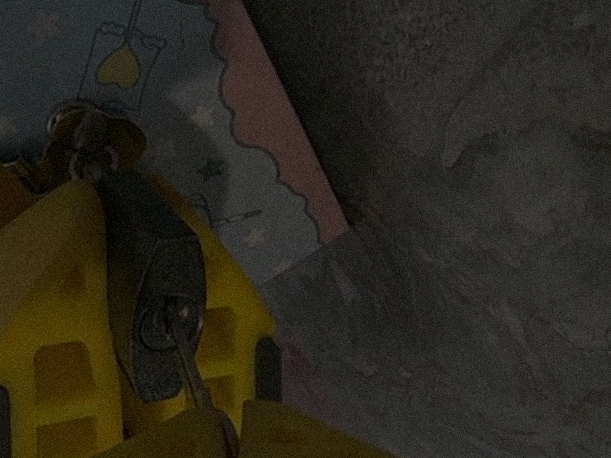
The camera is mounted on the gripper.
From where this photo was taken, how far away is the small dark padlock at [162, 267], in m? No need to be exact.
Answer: 0.11
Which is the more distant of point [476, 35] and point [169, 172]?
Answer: point [169, 172]
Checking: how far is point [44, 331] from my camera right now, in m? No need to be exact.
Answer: 0.11
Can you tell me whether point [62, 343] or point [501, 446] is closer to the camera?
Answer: point [62, 343]
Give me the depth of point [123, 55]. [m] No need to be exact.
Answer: 0.13
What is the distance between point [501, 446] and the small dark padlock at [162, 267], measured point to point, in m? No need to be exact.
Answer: 0.10
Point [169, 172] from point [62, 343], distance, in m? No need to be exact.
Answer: 0.05
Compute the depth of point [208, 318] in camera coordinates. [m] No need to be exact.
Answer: 0.13
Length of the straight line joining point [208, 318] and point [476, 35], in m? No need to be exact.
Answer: 0.07
